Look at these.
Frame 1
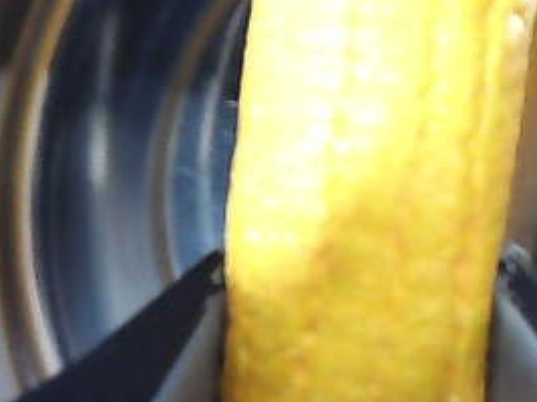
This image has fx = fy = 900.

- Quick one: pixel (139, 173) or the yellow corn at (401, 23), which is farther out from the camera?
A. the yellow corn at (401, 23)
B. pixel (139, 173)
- B.
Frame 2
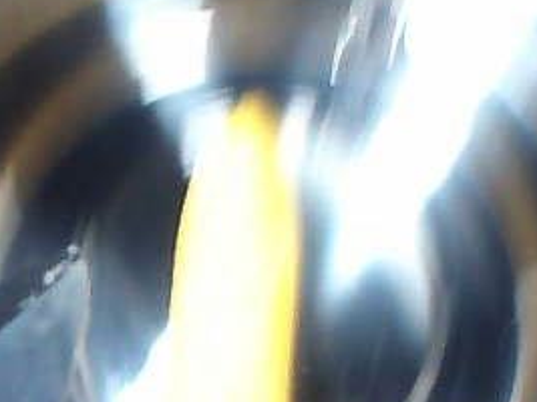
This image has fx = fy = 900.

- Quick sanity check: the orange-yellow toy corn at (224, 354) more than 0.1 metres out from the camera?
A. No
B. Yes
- B.
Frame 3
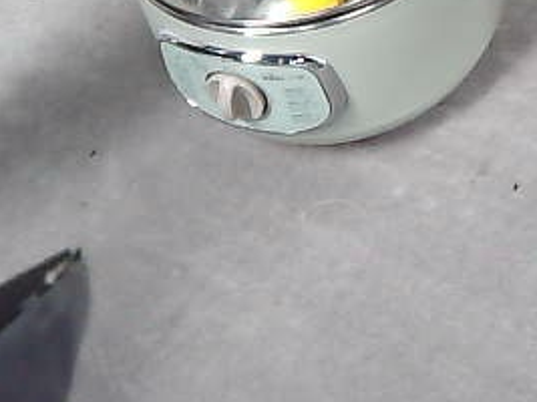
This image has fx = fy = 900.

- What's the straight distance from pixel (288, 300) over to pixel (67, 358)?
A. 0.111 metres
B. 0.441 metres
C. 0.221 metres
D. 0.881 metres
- B.
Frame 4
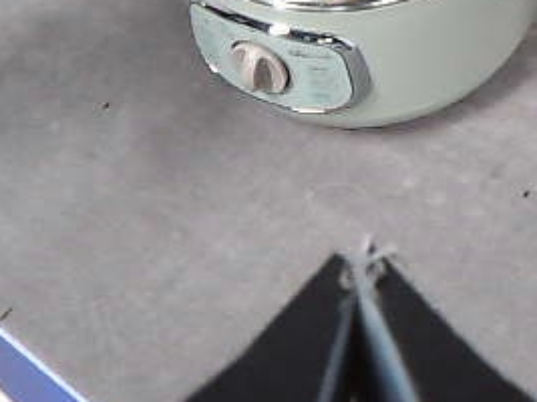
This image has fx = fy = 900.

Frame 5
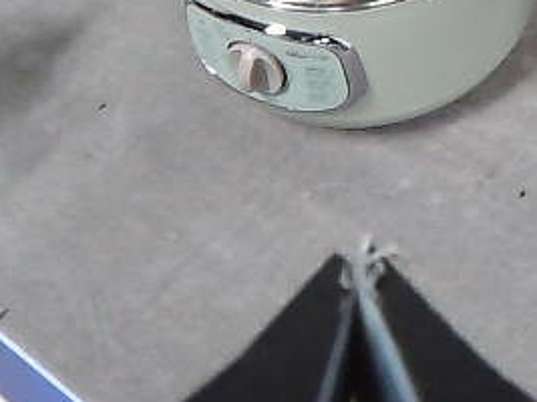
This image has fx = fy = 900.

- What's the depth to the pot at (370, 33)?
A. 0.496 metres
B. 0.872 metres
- A.
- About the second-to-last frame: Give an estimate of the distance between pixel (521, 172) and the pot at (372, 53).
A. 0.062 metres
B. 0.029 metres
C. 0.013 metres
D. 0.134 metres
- D.
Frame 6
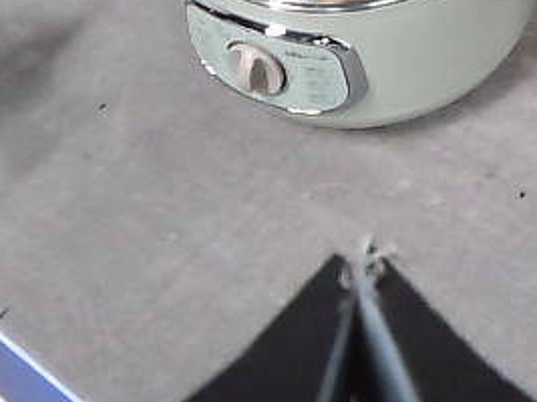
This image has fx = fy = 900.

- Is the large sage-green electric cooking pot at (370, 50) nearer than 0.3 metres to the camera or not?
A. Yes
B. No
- B.
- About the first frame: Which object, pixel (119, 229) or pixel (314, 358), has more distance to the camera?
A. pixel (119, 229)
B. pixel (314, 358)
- A.
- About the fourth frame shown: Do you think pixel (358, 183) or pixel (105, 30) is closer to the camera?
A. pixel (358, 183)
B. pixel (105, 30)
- A.
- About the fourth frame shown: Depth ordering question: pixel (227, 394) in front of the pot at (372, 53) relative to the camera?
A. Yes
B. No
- A.
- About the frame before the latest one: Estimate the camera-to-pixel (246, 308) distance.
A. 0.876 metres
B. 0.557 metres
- B.
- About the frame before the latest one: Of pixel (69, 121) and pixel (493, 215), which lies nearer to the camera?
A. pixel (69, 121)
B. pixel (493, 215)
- B.
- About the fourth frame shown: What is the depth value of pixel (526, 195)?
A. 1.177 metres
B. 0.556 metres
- B.
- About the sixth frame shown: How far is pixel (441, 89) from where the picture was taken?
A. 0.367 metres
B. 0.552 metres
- B.
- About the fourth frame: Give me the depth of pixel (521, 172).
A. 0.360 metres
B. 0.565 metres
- B.
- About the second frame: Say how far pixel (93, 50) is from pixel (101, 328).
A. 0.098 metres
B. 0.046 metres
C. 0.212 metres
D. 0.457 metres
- A.
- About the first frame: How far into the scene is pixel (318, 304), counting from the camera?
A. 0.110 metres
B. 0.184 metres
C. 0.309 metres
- A.
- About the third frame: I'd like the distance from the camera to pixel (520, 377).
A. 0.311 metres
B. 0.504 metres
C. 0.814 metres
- B.
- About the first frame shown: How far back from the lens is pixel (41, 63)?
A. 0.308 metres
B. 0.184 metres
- B.
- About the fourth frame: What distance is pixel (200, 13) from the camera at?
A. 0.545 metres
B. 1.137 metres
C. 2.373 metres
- A.
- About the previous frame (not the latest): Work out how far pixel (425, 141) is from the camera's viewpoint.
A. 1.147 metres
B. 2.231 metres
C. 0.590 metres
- C.
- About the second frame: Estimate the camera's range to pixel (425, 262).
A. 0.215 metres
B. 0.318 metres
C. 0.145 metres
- B.
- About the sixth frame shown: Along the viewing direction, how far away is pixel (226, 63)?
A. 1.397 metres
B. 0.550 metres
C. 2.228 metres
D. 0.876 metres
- B.
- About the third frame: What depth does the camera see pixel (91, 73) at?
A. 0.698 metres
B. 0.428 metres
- A.
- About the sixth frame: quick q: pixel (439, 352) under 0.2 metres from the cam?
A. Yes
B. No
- A.
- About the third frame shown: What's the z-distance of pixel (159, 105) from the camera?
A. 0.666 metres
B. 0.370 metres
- A.
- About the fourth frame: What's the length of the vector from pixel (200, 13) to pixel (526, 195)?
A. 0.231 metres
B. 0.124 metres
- A.
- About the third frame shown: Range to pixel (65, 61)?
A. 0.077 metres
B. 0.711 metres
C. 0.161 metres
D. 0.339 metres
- B.
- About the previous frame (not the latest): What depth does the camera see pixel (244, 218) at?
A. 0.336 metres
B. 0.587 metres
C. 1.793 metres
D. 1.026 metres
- B.
